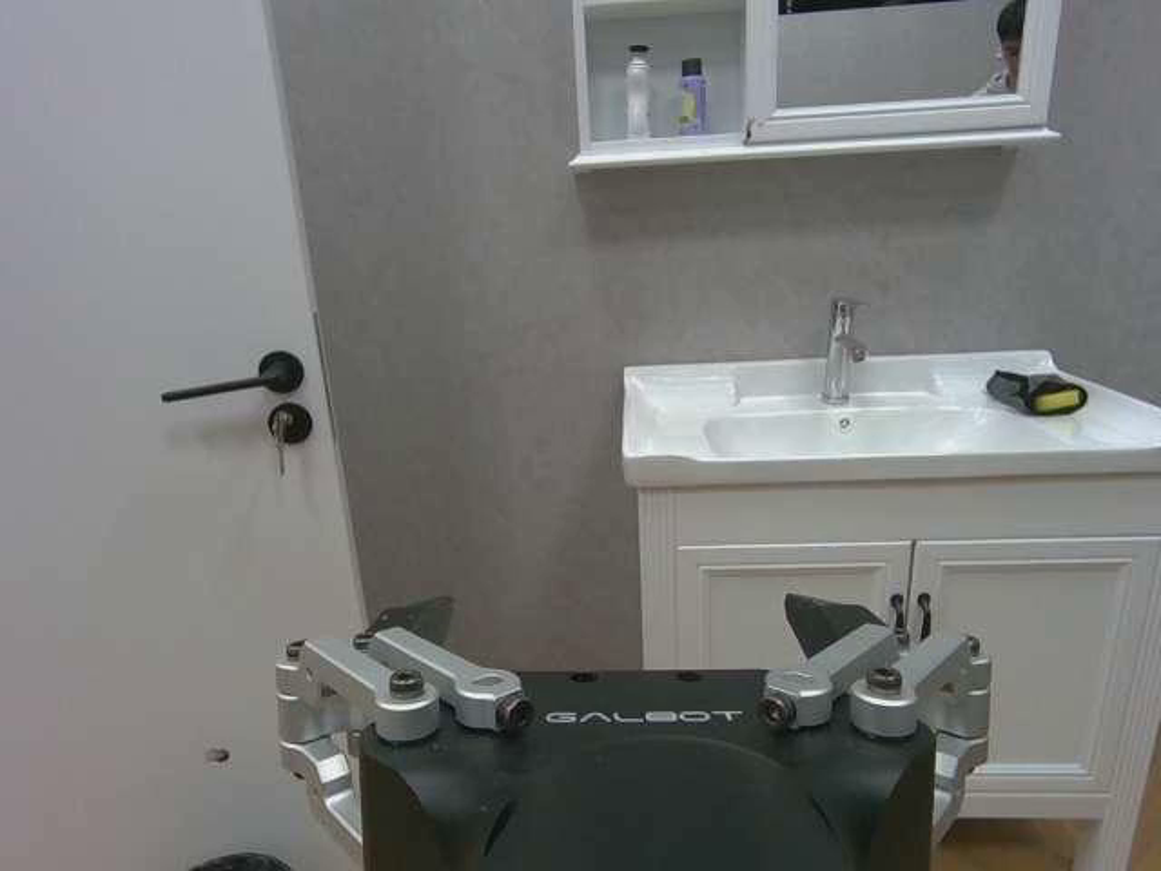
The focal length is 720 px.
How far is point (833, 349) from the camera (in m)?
1.291
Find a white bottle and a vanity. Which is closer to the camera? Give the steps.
White bottle: pixel (639, 68), depth ≈ 117.5 cm
Vanity: pixel (933, 507), depth ≈ 96.9 cm
Depths: 96.9 < 117.5
Answer: vanity
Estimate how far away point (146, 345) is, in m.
0.843
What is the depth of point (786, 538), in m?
0.997
